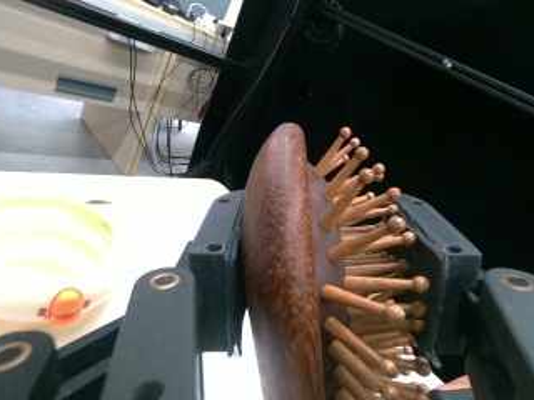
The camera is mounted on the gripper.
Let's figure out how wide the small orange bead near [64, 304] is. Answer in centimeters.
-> 1.8 centimeters
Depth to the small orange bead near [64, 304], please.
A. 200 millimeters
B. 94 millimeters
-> A.
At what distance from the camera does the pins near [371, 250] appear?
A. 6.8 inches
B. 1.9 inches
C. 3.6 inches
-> C.
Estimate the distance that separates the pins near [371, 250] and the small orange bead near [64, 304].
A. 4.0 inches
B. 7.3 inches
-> B.
